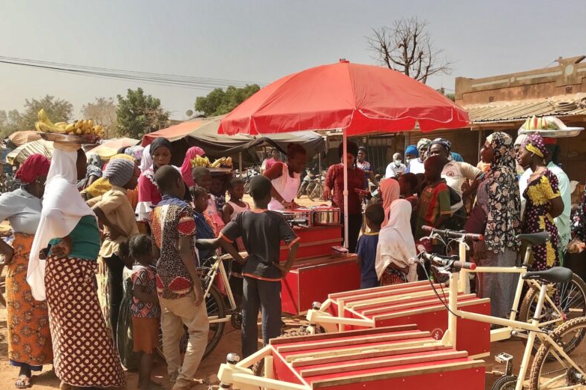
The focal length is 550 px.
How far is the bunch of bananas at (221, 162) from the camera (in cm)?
773.4
